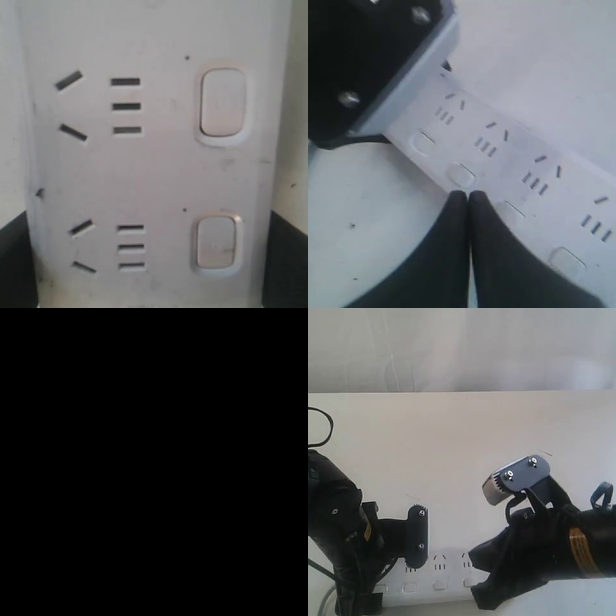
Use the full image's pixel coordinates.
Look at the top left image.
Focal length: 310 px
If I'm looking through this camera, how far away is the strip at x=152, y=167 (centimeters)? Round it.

8

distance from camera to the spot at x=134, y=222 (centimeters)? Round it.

9

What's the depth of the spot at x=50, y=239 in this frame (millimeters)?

89

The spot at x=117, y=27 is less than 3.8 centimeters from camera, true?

nope

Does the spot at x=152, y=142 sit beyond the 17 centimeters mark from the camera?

nope

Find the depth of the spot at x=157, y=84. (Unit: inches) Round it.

3

